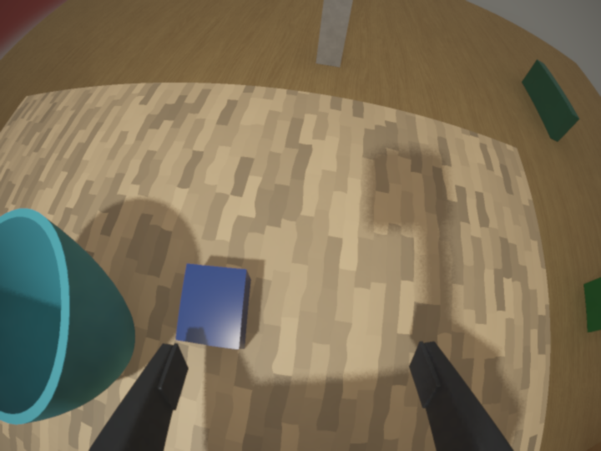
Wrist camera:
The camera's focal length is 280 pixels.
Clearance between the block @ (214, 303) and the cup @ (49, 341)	0.025 m
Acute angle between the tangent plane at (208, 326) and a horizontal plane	0°
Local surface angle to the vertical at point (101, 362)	7°
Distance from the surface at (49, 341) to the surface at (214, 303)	0.117 m
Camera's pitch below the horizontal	65°
